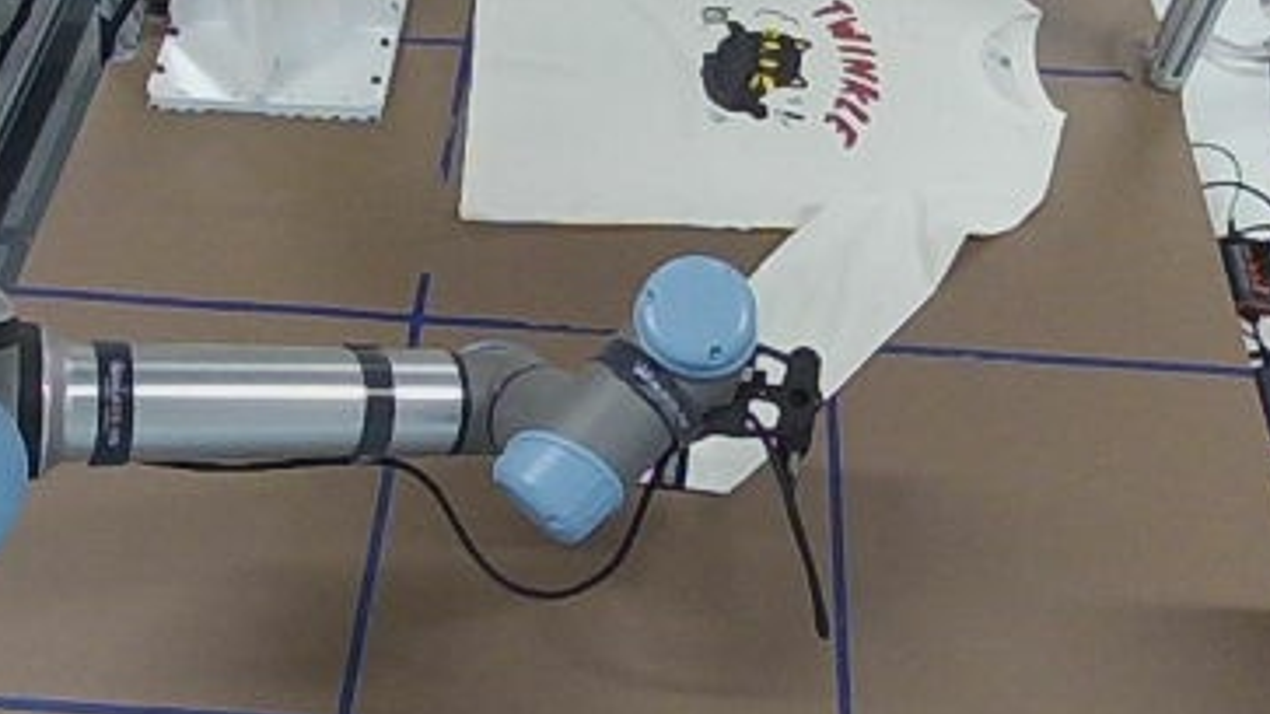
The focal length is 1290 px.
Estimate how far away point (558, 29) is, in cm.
149.8
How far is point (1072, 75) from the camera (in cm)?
146.1
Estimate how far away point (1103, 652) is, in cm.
106.5
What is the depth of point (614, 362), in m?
0.809
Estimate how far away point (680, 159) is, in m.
1.377
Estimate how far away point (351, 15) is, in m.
1.450
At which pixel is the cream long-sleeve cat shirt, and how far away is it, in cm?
(855, 78), 145.1 cm
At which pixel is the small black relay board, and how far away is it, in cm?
(1257, 267), 138.4 cm
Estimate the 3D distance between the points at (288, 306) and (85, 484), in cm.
25.3
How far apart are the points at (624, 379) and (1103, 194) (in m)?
0.784
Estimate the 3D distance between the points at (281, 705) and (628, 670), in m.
0.279
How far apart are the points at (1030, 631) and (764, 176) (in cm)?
54.0
